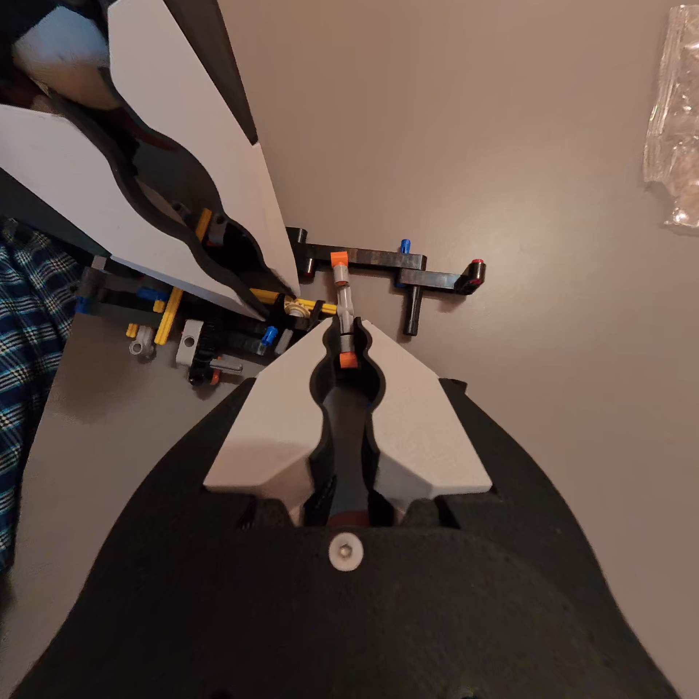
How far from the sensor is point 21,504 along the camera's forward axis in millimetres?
168

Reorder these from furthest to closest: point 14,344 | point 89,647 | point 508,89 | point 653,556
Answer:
1. point 14,344
2. point 508,89
3. point 653,556
4. point 89,647

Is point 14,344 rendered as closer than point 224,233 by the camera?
No

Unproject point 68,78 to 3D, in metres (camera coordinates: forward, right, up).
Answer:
(0.093, -0.089, 0.086)

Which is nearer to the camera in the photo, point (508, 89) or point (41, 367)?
point (508, 89)

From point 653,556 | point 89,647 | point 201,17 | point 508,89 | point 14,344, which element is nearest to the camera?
point 89,647

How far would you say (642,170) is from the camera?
146 millimetres

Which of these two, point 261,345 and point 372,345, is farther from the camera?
point 261,345

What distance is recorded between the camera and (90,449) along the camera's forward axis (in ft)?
0.546

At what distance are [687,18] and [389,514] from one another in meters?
0.290

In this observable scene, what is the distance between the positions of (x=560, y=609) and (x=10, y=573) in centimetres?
26.9

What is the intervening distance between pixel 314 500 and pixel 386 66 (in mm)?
238

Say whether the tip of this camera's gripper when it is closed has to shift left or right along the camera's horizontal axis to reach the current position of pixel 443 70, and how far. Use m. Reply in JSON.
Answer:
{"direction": "right", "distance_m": 0.051}

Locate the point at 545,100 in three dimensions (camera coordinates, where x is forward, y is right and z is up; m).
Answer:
(0.153, 0.102, 0.130)

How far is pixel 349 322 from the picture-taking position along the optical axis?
14.7 centimetres

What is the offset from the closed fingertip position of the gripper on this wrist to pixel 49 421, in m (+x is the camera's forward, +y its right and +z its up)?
(0.018, -0.175, -0.056)

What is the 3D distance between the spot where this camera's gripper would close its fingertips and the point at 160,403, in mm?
116

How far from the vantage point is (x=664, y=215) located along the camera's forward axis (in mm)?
143

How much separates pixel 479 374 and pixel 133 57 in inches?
6.69

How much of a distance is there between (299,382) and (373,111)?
16.1cm

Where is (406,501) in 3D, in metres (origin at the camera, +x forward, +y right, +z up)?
(0.070, 0.014, -0.037)

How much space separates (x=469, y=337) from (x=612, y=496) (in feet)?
0.322

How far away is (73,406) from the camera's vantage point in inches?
6.67

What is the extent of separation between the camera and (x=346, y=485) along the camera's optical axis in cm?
15.1

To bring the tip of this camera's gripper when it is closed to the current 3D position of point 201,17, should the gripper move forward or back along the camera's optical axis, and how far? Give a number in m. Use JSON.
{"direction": "back", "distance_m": 0.071}

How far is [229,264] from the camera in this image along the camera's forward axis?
0.517 feet

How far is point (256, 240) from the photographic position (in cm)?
11.8
